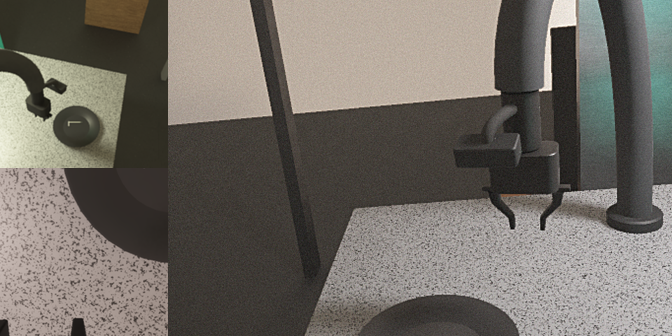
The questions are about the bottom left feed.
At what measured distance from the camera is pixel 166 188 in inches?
8.77

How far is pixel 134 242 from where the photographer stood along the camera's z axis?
0.739 feet

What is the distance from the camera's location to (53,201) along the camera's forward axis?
0.234 metres

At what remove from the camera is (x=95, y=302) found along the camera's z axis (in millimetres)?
259

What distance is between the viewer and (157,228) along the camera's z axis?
0.743ft

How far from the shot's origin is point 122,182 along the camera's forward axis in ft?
0.732

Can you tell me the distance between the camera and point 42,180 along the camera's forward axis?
0.752ft

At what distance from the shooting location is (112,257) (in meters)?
0.246

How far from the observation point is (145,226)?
22.6 centimetres
